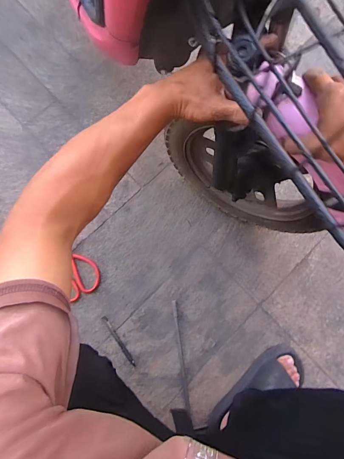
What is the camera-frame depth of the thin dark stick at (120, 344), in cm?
67.8
